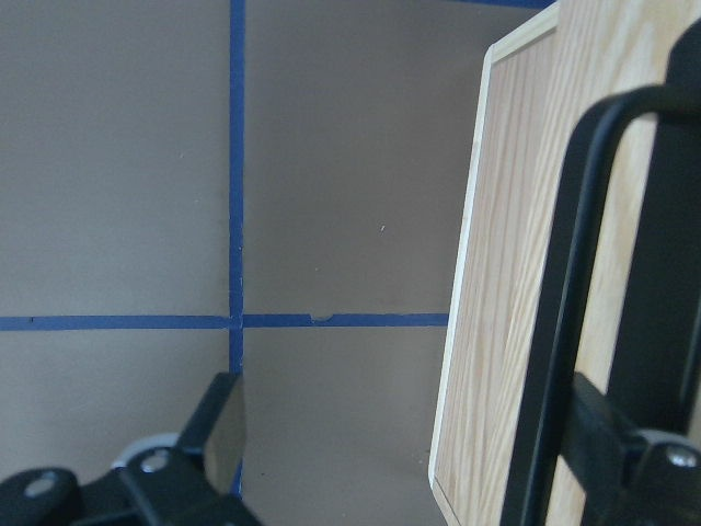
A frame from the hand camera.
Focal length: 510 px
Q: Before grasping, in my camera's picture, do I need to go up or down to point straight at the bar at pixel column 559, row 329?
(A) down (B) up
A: (B)
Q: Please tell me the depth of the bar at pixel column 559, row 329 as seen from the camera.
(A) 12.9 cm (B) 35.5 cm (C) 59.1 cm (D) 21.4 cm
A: (A)
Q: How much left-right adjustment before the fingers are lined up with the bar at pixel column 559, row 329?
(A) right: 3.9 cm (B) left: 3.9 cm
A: (A)
